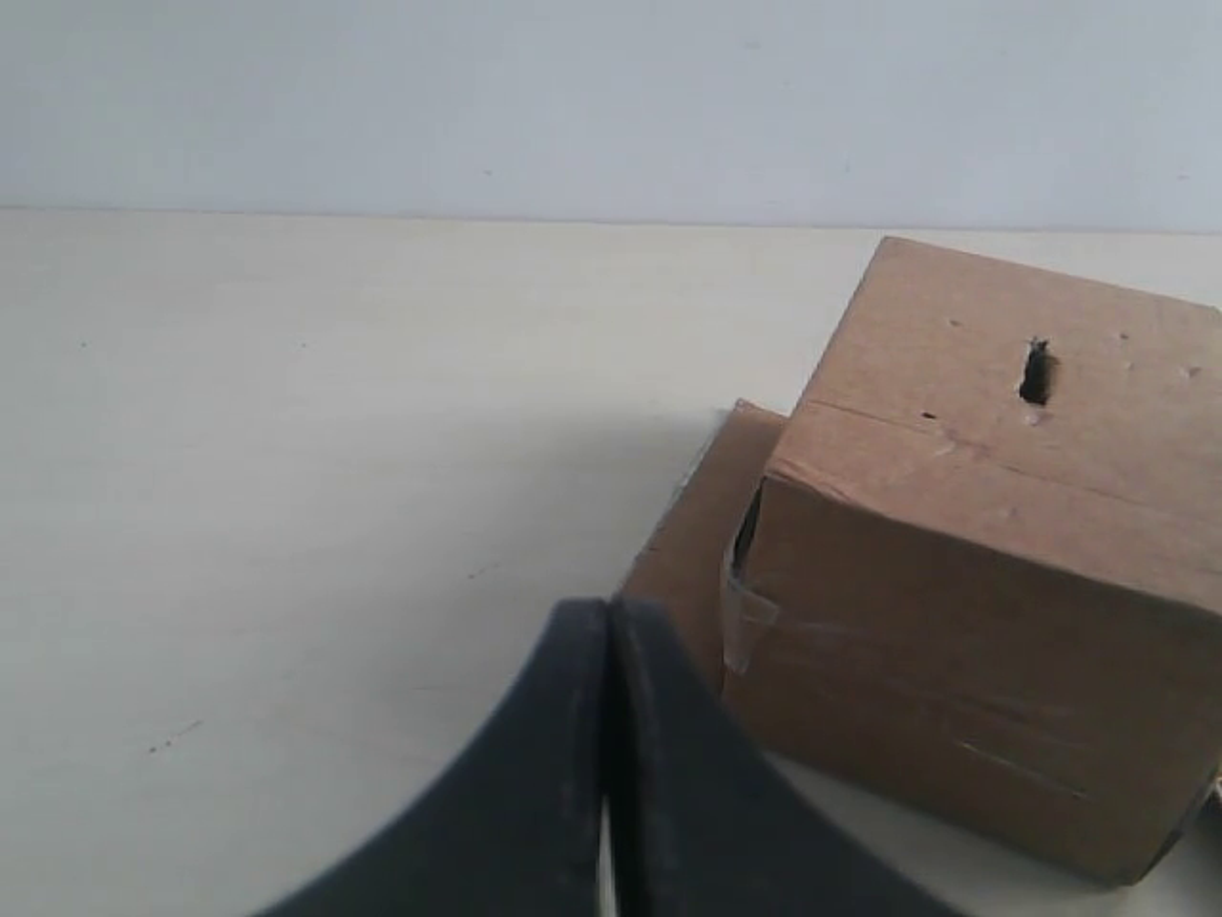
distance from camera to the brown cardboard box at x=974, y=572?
roughly 24.8 centimetres

